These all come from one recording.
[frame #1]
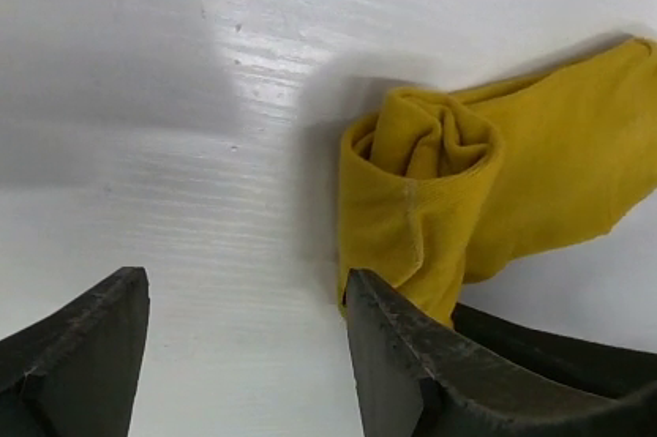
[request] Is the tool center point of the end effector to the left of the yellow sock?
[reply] Yes.
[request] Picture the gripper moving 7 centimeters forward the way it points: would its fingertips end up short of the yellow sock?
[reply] No.
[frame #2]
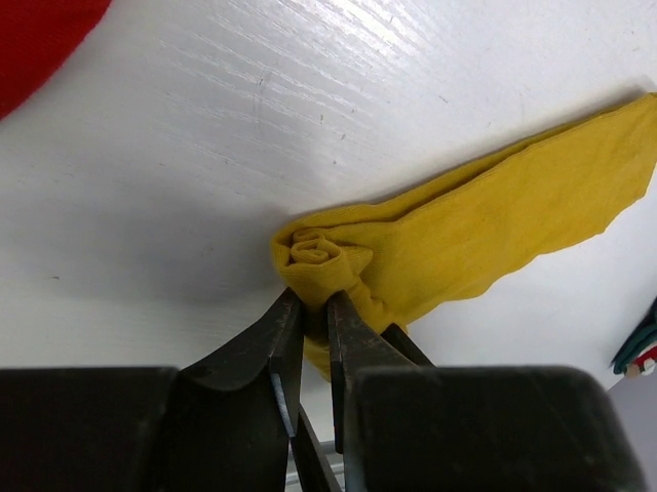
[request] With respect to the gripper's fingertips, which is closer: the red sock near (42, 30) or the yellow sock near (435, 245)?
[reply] The yellow sock.
